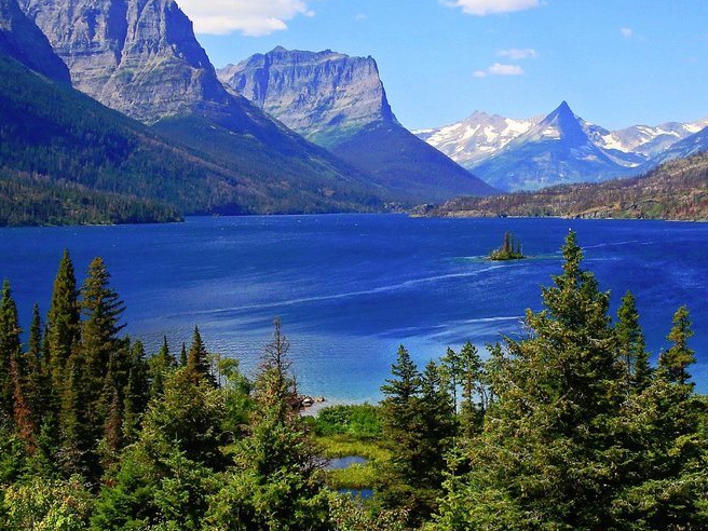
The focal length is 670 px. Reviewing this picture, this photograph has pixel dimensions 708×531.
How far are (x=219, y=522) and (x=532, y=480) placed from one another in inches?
474

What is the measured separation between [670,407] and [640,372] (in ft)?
26.9

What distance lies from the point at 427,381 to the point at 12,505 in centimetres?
2584

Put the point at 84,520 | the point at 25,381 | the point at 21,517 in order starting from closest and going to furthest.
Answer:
the point at 21,517, the point at 84,520, the point at 25,381

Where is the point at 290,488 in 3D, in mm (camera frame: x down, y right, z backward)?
(8159, -2134, -26033)

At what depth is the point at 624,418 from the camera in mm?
26353

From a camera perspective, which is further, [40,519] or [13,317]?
[13,317]

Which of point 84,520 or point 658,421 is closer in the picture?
point 658,421

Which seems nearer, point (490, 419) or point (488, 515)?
point (488, 515)

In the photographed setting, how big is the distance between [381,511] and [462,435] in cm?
1319

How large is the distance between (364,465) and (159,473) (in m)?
26.5

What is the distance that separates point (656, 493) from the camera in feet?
83.3

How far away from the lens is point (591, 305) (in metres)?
28.1

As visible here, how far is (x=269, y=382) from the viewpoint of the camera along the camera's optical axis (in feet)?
178

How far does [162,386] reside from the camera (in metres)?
60.5

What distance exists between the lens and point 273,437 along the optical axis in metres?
28.2

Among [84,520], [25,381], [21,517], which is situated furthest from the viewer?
[25,381]

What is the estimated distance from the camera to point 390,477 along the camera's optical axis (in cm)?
4083

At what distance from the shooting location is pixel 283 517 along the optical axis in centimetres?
2586

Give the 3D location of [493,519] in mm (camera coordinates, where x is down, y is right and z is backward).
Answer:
(10179, 5697, -27089)

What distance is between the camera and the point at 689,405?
144ft

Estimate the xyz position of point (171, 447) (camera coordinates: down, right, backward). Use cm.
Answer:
(1010, -988, -4062)

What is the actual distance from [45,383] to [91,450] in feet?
37.0
